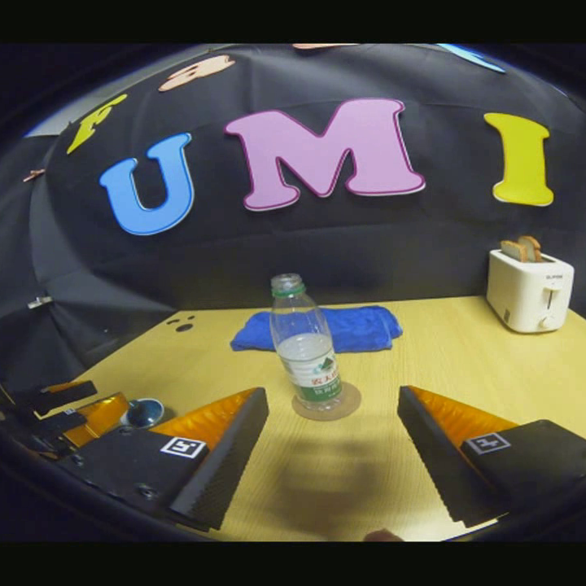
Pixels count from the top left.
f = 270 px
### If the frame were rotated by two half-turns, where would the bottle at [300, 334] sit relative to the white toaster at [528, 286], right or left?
Left

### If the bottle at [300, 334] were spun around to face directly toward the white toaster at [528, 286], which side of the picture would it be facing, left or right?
Right

